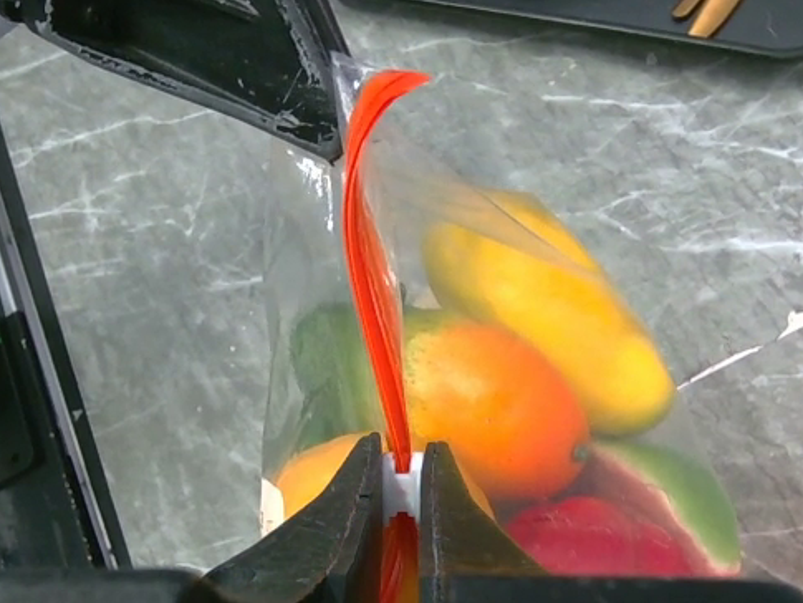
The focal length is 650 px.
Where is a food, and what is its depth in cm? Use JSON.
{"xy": [656, 484], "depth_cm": 19.2}
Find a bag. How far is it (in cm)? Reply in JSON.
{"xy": [512, 302], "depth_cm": 21.0}
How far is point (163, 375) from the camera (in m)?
0.43
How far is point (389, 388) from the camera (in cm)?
15.1
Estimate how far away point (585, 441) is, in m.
0.20
